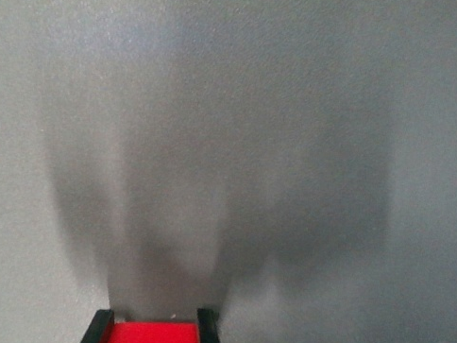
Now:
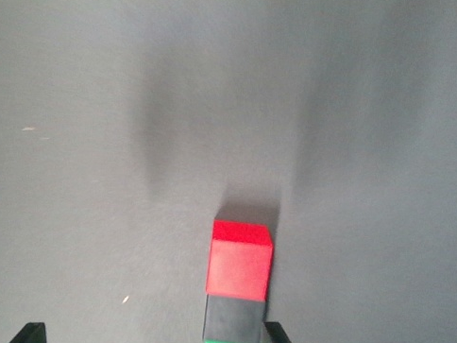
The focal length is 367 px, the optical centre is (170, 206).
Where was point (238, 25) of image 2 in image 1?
[111, 34]
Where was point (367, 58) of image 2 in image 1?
[303, 68]
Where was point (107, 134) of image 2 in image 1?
out of view
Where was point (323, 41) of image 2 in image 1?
[236, 48]
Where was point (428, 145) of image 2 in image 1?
[404, 185]
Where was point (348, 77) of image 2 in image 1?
[280, 97]
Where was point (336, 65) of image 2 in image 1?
[260, 82]
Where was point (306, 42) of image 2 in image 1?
[212, 53]
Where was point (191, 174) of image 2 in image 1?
[74, 254]
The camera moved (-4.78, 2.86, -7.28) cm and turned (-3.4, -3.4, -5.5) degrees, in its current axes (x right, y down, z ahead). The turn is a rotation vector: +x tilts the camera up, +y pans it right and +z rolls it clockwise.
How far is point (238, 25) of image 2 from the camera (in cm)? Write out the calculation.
In image 1: (111, 34)
Lens distortion: small
Without the rotation = (111, 34) rotated by (3.4, 3.4, 5.5) degrees = (150, 4)
Parallax in x = 150 - 238 = -88 px
Pixels from centre = 150 - 170 = -20 px
Depth = (focal length · move right - pixels from centre · move ahead) / parallax = (367 · (-4.78) - (-20) · (-7.28)) / (-88) = (-1754.26 - 145.6) / (-88) = -1899.86 / (-88) = 21.6 cm
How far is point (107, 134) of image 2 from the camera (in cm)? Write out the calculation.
In image 1: out of view, so can't triangulate
Depth ≈ 23.9 cm
